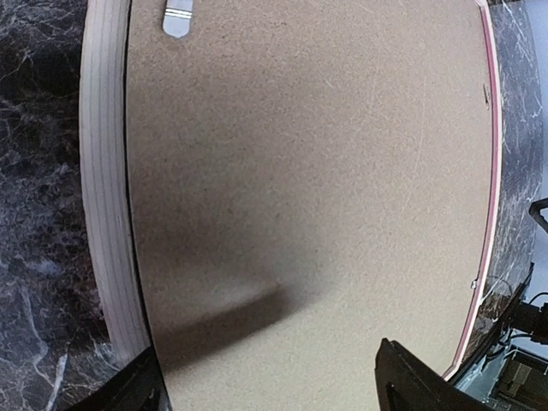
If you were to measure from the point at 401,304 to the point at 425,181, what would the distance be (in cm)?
8.0

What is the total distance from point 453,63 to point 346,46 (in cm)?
12.0

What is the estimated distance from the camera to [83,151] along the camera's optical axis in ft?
0.266

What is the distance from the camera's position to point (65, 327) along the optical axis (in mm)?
93

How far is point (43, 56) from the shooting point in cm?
7.5

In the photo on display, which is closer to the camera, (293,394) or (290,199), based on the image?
(290,199)

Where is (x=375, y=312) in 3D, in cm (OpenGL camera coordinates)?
(6.4, -6.2, -15.7)

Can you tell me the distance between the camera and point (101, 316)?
0.100m

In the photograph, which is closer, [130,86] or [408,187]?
[130,86]

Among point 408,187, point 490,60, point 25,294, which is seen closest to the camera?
point 25,294

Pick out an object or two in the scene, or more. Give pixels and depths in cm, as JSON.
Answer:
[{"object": "small metal clip", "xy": [178, 17], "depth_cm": 8.5}]

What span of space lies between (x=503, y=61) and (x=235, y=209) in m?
0.409

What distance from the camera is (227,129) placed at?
10.1 centimetres

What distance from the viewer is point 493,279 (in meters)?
0.329

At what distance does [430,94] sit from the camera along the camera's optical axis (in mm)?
157

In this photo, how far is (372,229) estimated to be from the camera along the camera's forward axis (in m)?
0.143

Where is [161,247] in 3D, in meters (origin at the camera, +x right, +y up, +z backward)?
(-0.036, -0.014, -0.096)

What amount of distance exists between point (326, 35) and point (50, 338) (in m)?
0.174
